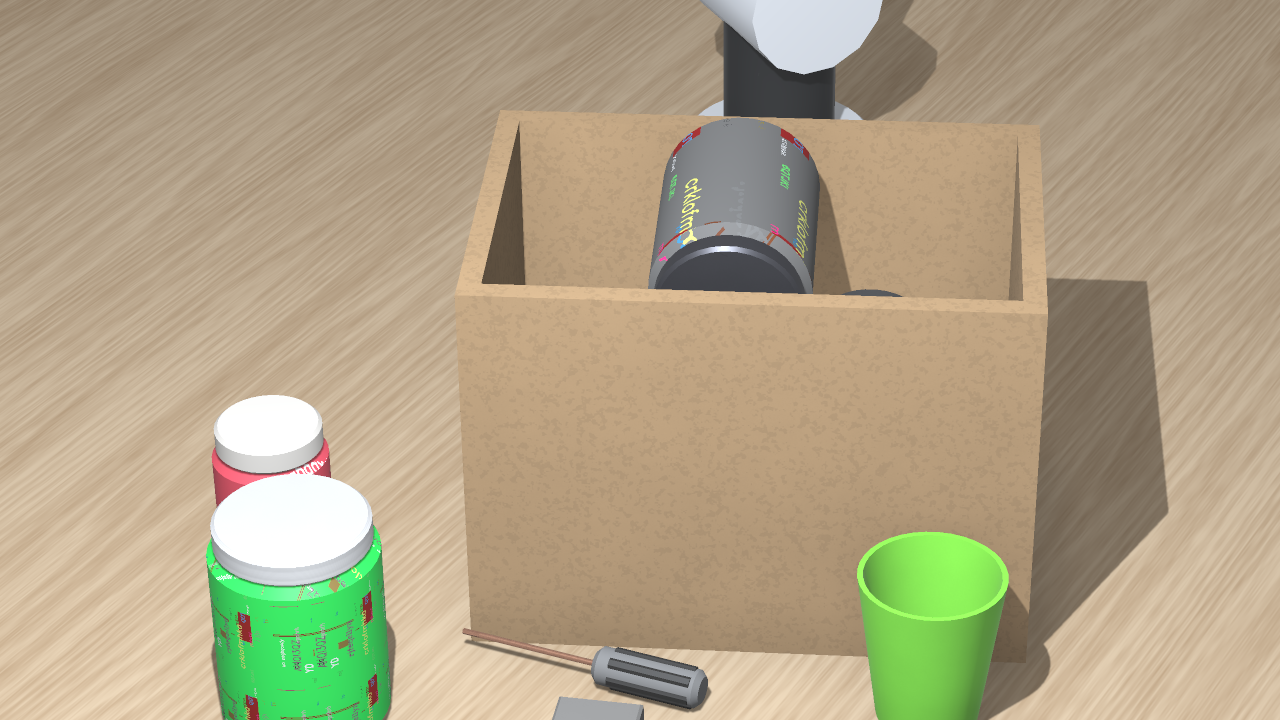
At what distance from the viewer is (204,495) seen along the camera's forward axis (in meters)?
1.921

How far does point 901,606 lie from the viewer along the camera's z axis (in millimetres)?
1742

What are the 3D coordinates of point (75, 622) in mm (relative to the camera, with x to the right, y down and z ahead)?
(-310, 144, 1819)

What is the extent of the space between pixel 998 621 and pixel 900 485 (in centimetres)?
8.8

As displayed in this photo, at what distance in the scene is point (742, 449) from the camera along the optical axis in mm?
1719

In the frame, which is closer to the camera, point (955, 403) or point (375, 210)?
point (955, 403)

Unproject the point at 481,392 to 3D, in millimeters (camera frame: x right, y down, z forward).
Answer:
(-82, 17, 1713)

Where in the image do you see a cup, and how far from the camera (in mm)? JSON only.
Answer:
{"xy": [930, 623], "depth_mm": 1667}

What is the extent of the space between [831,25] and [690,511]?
1.608ft

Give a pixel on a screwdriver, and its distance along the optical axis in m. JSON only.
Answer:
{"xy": [631, 672], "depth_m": 1.745}

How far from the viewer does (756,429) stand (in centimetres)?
171.1

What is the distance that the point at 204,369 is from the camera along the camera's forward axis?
6.680ft

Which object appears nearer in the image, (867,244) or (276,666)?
(276,666)

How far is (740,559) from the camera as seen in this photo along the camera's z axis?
1.757 meters

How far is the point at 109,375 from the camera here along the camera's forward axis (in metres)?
2.032

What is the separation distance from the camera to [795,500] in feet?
5.687

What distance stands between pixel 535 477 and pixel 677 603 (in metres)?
0.108

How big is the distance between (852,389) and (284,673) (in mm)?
324

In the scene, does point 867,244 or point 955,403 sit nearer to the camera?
point 955,403
